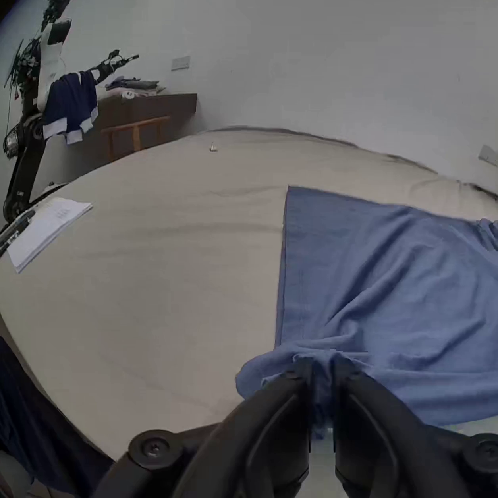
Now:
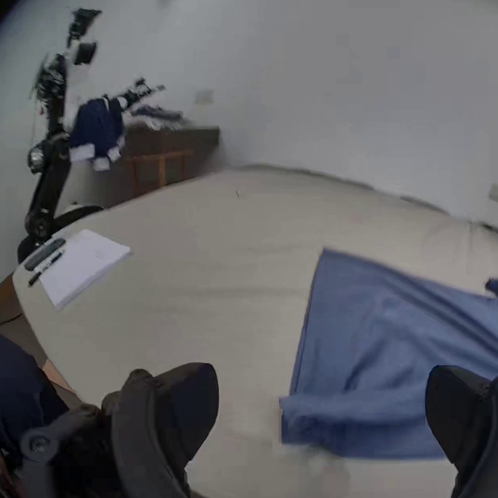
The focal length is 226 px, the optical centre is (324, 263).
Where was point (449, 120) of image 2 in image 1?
[437, 79]
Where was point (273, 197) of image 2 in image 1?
[248, 150]
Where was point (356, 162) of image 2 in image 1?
[338, 120]
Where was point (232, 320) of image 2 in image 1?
[184, 256]
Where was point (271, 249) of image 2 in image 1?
[239, 191]
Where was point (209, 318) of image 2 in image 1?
[160, 256]
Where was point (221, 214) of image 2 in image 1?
[191, 166]
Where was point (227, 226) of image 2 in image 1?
[196, 174]
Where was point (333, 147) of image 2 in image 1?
[314, 105]
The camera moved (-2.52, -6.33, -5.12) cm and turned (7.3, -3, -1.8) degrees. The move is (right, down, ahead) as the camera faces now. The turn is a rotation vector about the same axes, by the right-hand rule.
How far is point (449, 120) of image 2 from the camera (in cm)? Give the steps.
Same point in image 1: (437, 79)
Lens distortion: too large to triangulate
Depth ~ 107.6 cm
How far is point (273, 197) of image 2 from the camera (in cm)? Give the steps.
Same point in image 1: (248, 150)
Lens distortion: too large to triangulate
Depth ~ 83.8 cm
